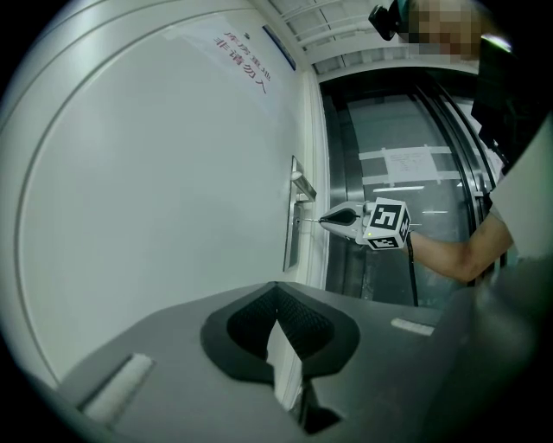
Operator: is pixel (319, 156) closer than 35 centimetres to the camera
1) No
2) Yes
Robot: 1
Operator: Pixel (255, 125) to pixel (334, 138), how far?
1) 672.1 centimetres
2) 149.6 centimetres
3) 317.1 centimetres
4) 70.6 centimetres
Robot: 4
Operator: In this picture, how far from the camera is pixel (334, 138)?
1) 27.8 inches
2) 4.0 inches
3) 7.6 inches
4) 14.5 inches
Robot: 1
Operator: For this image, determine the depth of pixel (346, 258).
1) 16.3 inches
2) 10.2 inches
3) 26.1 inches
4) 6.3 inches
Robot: 3
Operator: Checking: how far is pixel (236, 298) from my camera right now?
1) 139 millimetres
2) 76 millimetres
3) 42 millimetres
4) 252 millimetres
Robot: 2
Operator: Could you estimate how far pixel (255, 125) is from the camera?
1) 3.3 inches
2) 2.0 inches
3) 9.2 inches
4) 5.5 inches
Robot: 3
